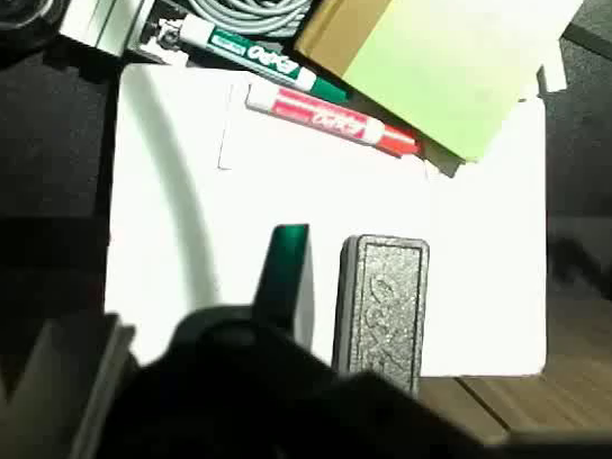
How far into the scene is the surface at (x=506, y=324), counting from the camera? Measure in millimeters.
About 564 mm
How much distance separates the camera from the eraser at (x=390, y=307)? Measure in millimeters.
About 544 mm
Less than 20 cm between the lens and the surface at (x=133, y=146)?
Nope
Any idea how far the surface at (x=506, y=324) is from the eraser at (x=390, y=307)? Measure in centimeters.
About 8.6 cm
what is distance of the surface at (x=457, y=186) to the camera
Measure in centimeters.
About 56.7 cm
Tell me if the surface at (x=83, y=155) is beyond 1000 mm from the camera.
Nope
